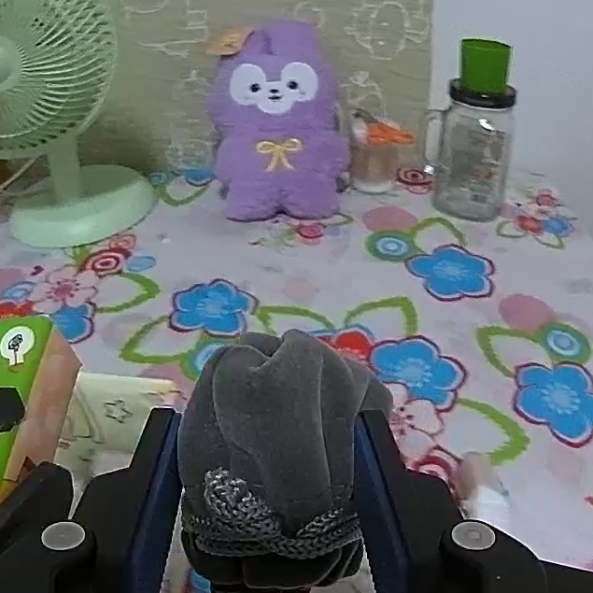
Roughly how far is the purple plush toy near (272, 103) from the dark grey drawstring pouch near (272, 410) in the actual scene, in centimeters? Digits only.
51.2
For a 6.5cm opening, is the purple plush toy narrow enough? Return a boolean.
false
